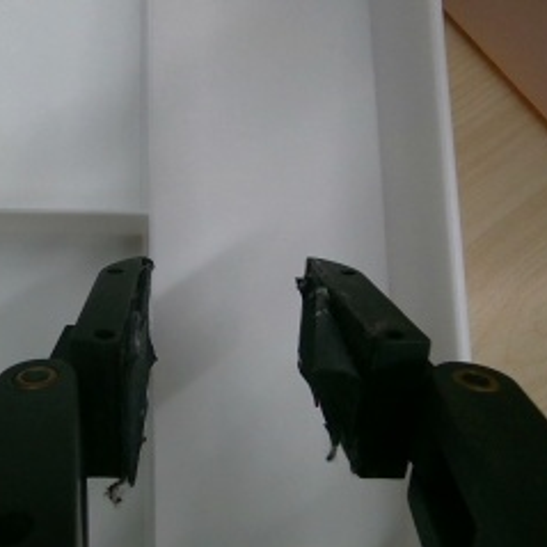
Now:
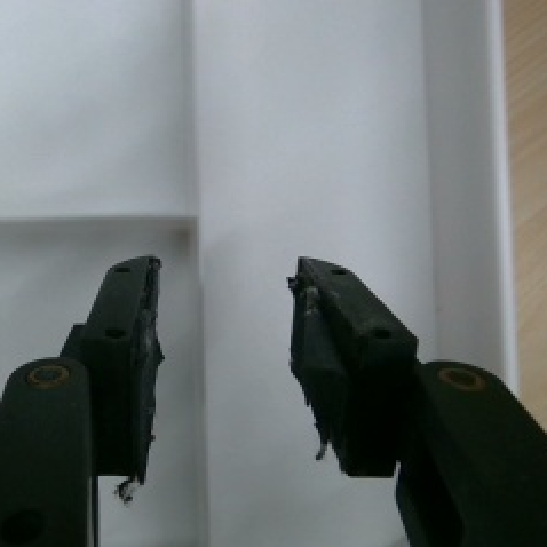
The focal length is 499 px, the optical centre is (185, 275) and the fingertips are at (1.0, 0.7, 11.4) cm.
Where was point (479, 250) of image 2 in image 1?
[431, 262]
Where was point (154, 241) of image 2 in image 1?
[104, 245]
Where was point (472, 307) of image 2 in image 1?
[428, 320]
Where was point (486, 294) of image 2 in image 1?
[440, 305]
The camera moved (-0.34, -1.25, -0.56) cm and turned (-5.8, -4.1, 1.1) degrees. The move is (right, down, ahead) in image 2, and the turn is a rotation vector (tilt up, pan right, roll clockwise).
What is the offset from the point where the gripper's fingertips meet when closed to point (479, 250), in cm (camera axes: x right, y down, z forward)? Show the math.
In image 1: (431, 262)
Lens distortion: small
With the camera's turn undone = (431, 262) rotated by (5.8, 4.1, -1.1) degrees = (479, 204)
Shift in y = 204 - 250 = -46 px
Pixels from centre = 204 - 275 = -71 px
Depth = (focal length × move down - pixels from centre × move ahead) / shift = (499 × (-1.25) - (-71) × (-0.56)) / (-46) = (-623.75 - 39.76) / (-46) = -663.51 / (-46) = 14.4 cm
Right of the camera = (x - centre x) × depth / focal length = (479 - 185) × 14.4 / 499 = 8.5 cm
Down from the camera = (y - centre y) × depth / focal length = (250 - 275) × 14.4 / 499 = -0.7 cm
From the fingertips = (right, down, depth) - fingertips = (8.5, -0.7, 14.4) - (1.0, 0.7, 11.4) = (7.5, -1.4, 3.0) cm
Between the fingers? no
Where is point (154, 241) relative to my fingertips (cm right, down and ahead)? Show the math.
In image 1: (104, 245)
Lens distortion: small
With the camera's turn undone = (104, 245) rotated by (5.8, 4.1, -1.1) degrees = (139, 196)
Shift in y = 196 - 241 = -45 px
Pixels from centre = 196 - 275 = -79 px
Depth = (focal length × move down - pixels from centre × move ahead) / shift = (499 × (-1.25) - (-79) × (-0.56)) / (-45) = (-623.75 - 44.24) / (-45) = -667.99 / (-45) = 14.8 cm
Right of the camera = (x - centre x) × depth / focal length = (154 - 185) × 14.8 / 499 = -0.9 cm
Down from the camera = (y - centre y) × depth / focal length = (241 - 275) × 14.8 / 499 = -1.0 cm
From the fingertips = (right, down, depth) - fingertips = (-0.9, -1.0, 14.8) - (1.0, 0.7, 11.4) = (-1.9, -1.7, 3.4) cm
Between the fingers? no
